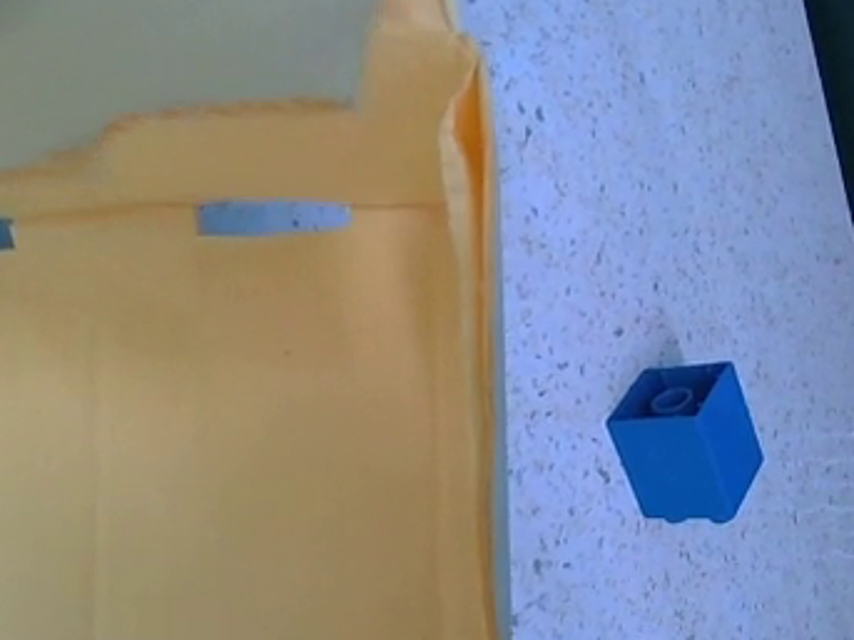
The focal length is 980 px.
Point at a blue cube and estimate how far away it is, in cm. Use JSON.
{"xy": [685, 442], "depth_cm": 29.2}
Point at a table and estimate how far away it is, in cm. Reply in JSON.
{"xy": [646, 88], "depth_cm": 33.5}
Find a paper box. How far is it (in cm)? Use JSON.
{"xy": [75, 583], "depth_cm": 14.3}
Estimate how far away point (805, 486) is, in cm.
43.8
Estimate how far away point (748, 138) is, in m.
0.404
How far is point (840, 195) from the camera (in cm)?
49.5
